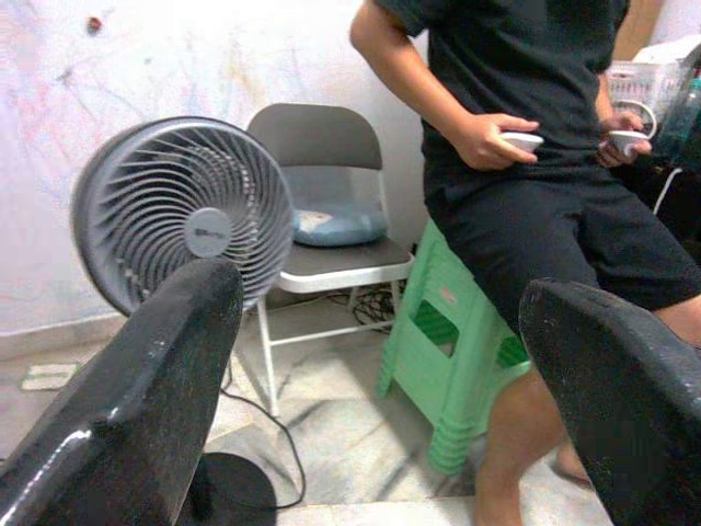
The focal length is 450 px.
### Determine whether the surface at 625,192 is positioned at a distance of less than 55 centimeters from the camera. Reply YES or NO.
NO

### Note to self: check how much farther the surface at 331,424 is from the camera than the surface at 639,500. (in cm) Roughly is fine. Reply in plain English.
Close to 107 centimeters.

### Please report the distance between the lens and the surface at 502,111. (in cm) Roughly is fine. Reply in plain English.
That's 79 centimeters.

